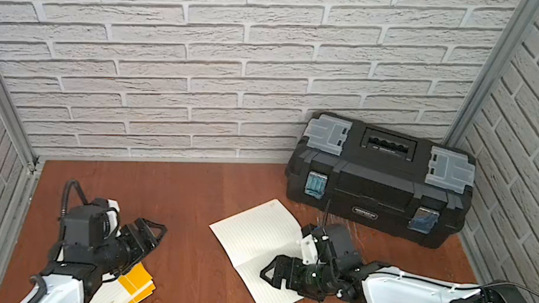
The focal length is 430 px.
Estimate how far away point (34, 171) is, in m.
1.234
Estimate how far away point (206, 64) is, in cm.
104.1
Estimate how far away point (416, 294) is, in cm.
58.0
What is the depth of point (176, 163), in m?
1.250
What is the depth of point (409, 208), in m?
0.962
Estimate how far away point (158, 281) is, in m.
0.988
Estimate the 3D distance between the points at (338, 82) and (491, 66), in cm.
34.4
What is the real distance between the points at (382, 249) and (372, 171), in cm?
20.8
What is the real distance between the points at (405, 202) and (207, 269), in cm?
47.2
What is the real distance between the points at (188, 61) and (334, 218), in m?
0.538
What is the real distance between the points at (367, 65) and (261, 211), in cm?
43.8
